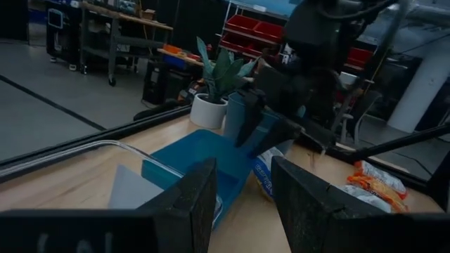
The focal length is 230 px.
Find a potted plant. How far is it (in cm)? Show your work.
Location: (223, 74)
Opposite edges: (197, 124), (226, 50)
Span in the image = √((226 − 197)² + (124 − 50)²) = 79 px
Physical span ≈ 21.8 cm
Depth = focal length × physical span / span in the image = 230 × 21.8 / 79 = 63.5 cm
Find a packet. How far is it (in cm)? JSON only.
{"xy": [366, 169], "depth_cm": 57.9}
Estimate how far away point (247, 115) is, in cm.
35.9
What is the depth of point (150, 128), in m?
0.55
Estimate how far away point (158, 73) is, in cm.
327.7
